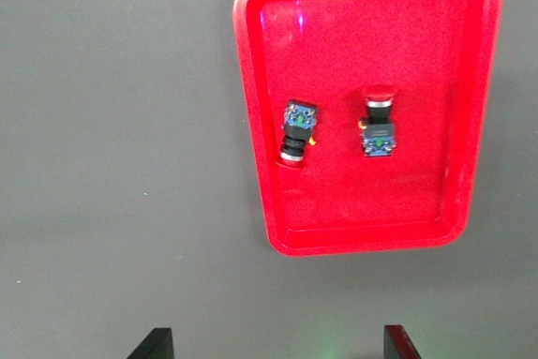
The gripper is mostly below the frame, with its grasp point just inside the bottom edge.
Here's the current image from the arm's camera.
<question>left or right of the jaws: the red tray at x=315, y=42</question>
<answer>right</answer>
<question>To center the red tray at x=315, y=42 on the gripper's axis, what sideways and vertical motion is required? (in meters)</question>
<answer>0.024 meters to the right / 0.227 meters up</answer>
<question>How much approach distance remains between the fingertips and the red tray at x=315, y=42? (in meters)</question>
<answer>0.251 meters</answer>
